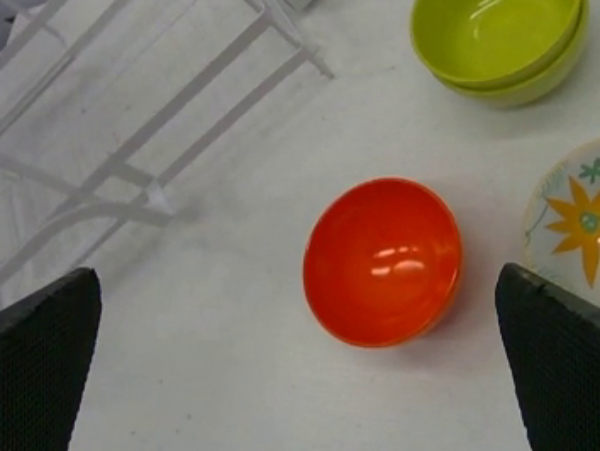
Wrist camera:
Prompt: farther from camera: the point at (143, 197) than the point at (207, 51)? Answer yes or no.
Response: no

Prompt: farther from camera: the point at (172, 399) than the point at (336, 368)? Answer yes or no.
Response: yes

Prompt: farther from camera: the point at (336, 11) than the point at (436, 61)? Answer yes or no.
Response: yes

